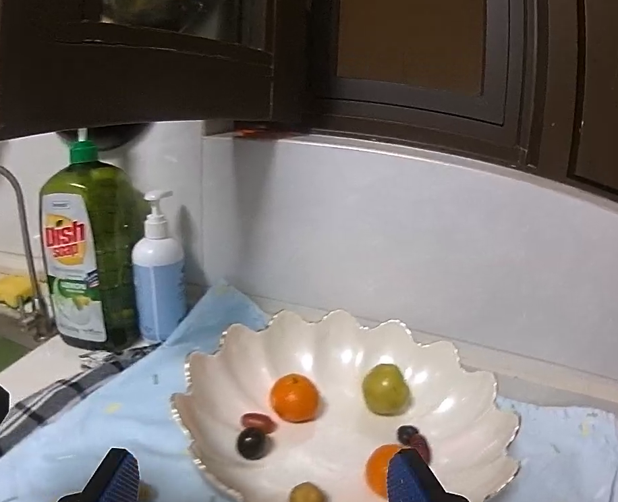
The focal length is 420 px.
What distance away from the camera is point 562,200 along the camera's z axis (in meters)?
0.368

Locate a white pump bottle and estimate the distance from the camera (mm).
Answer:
(158, 273), 440 mm

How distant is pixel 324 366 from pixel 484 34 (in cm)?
48.1

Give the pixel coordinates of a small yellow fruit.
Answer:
(306, 500)

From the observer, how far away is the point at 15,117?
189 mm

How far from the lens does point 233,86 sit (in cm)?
35.5

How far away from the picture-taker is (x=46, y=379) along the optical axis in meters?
0.383

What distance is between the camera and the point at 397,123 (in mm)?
529

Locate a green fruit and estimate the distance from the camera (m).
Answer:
(384,388), 0.367 m

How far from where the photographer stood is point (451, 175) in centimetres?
39.7

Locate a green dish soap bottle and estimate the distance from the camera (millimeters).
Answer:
(85, 252), 408 millimeters

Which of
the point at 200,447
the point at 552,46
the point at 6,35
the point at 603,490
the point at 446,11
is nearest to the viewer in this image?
the point at 6,35

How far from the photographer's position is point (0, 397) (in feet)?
0.351

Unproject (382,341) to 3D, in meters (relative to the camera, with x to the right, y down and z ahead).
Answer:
(0.080, 0.094, 0.435)

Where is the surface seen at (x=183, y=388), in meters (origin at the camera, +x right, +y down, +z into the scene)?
(-0.131, 0.141, 0.402)

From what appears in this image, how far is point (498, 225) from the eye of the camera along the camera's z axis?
39.6 centimetres

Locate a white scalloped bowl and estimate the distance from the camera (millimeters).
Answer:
(459,407), 354 millimeters

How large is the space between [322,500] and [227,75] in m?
0.355

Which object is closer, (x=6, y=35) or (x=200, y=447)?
(x=6, y=35)

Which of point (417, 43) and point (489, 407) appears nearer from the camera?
point (489, 407)

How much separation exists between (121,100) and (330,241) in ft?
0.873

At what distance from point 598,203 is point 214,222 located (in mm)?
436
